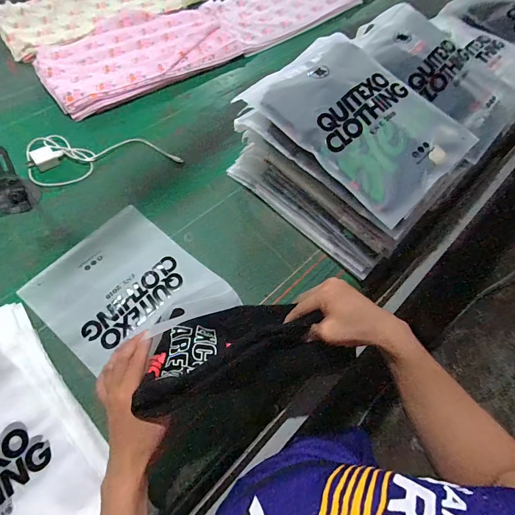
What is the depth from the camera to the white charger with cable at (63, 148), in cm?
70.7
